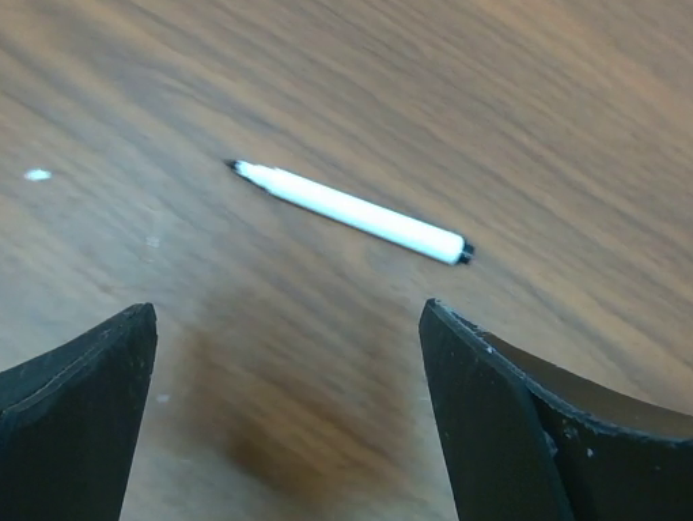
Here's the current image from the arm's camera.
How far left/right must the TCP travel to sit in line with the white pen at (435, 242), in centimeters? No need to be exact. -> That's 5 cm to the right.
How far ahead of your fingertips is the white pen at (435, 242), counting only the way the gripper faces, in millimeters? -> Something like 33 mm.
